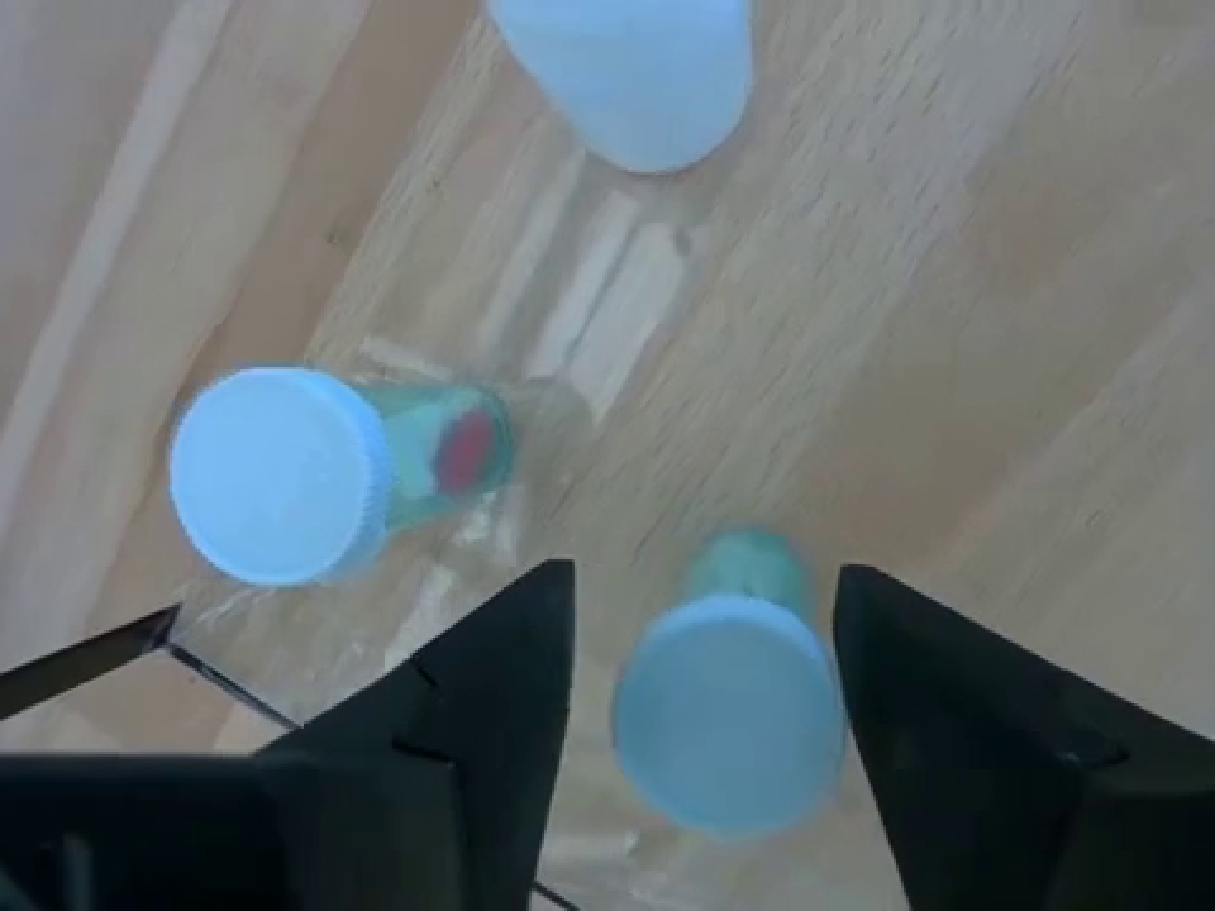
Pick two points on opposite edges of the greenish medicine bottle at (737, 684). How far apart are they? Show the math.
True span ≈ 2.5 cm
Edges: (614, 709), (833, 665)
Span in pixels = √((833 − 614)² + (709 − 665)²) = 223 px
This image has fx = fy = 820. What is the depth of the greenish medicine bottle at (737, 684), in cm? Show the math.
Depth = focal length × true span ÷ span in pixels = 820 × 2.5 ÷ 223 = 9.2 cm
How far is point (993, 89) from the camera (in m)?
0.138
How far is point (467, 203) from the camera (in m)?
0.153
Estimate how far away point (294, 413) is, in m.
0.098
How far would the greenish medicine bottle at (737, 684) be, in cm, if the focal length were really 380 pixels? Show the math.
Depth = focal length × true span ÷ span in pixels = 380 × 2.5 ÷ 223 = 4.3 cm
